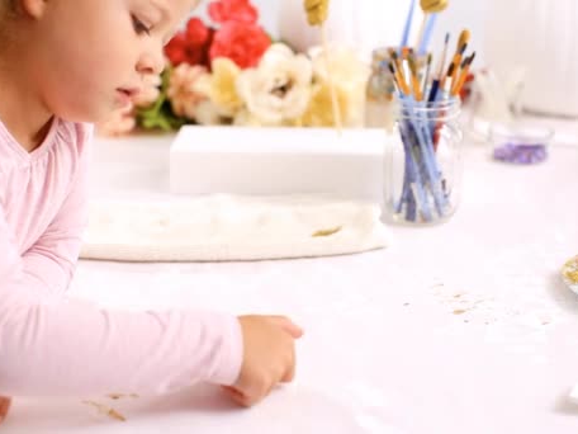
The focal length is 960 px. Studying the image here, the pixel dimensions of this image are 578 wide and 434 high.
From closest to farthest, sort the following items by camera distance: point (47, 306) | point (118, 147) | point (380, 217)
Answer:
point (47, 306) < point (380, 217) < point (118, 147)

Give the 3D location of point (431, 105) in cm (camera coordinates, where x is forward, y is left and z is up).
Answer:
(96, -14, 11)

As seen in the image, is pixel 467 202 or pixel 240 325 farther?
pixel 467 202

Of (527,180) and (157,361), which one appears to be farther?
(527,180)

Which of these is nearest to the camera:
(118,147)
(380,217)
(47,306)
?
(47,306)

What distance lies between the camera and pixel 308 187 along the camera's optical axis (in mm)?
1075

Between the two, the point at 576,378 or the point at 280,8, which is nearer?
the point at 576,378

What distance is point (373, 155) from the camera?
106 centimetres

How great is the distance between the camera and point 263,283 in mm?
842

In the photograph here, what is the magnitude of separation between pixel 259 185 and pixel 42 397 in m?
0.49

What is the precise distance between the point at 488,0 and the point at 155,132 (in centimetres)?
62

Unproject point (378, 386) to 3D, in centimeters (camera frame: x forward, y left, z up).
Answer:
(66, -6, -12)

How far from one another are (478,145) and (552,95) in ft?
0.57

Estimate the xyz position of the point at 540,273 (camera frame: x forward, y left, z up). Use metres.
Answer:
(0.85, -0.22, -0.05)

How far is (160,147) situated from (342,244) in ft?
1.44

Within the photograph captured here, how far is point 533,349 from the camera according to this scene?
2.32 feet

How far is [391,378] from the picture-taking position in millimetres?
666

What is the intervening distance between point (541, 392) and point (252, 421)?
197 millimetres

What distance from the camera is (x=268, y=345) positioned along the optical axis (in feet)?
2.12

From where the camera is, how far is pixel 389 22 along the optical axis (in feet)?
4.49

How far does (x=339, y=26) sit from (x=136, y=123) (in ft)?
1.05

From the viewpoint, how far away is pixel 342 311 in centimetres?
78

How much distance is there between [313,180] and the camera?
1074 millimetres
